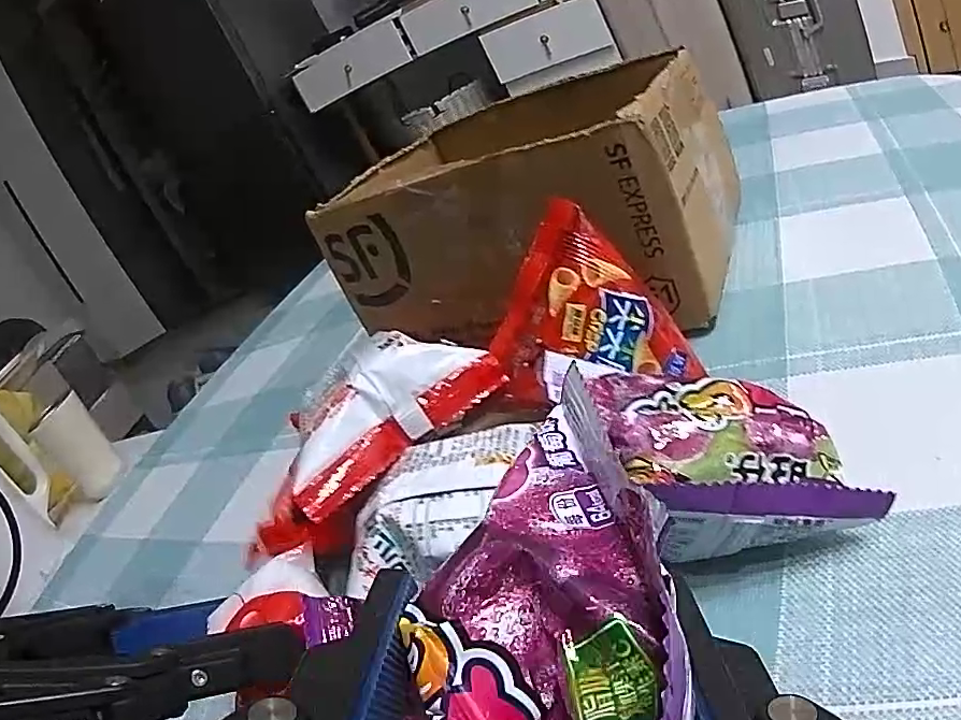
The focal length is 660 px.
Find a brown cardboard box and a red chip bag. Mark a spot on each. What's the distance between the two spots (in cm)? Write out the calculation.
Brown cardboard box: at (422, 244), depth ≈ 34.4 cm
Red chip bag: at (578, 302), depth ≈ 26.1 cm
Gap across the image ≈ 9.1 cm
Depth gap = 34.4 - 26.1 = 8.3 cm
Total distance = √(gap across the image² + depth gap²) = √(9.1² + 8.3²) = 12.3 cm
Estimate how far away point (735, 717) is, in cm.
7.9
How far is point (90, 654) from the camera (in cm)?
12.6
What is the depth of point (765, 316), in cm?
30.7
